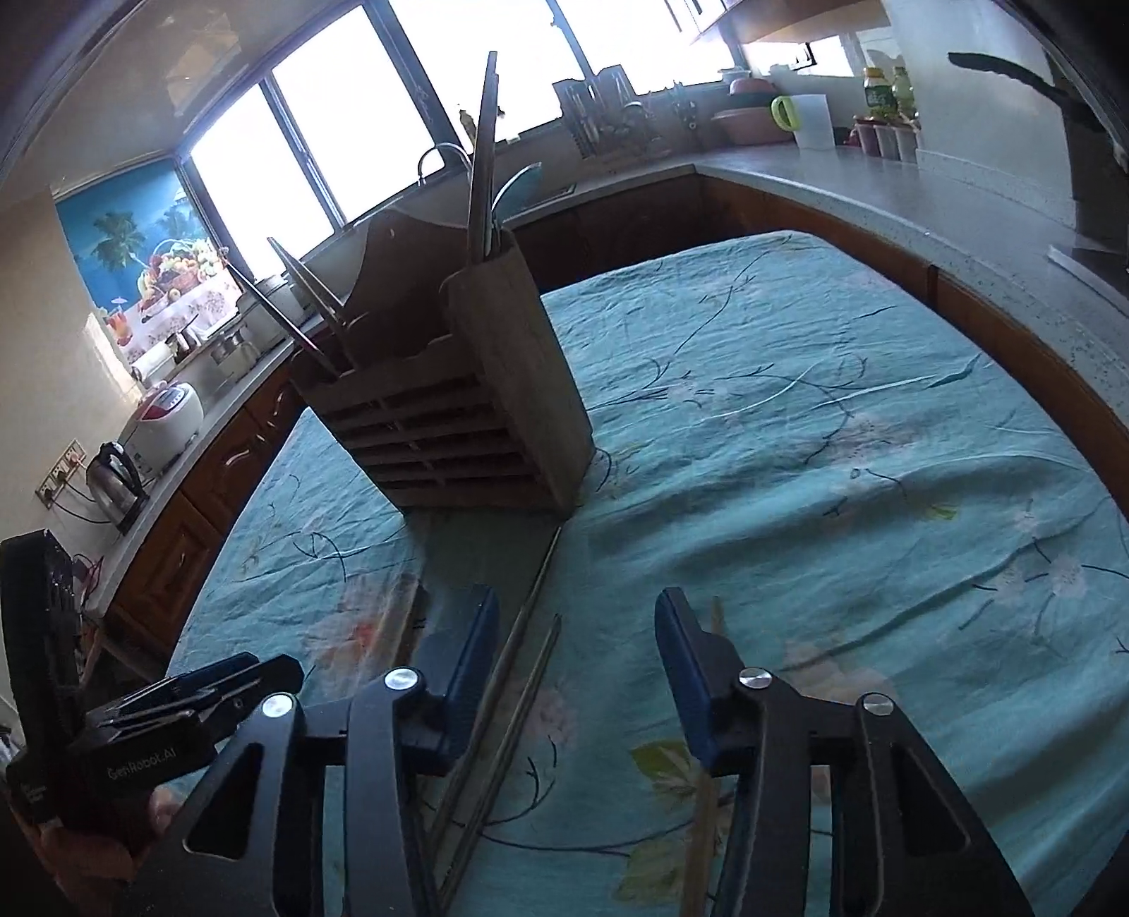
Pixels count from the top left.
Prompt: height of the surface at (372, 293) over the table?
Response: 137 mm

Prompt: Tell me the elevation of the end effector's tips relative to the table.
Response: 54 mm

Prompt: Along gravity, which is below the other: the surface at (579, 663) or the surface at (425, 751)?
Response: the surface at (579, 663)

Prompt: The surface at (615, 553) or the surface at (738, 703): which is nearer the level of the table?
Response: the surface at (615, 553)

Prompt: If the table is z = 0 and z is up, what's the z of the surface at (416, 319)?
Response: 115 mm

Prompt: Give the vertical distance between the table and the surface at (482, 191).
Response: 162 mm

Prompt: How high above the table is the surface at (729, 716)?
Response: 77 mm

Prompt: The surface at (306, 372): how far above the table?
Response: 122 mm

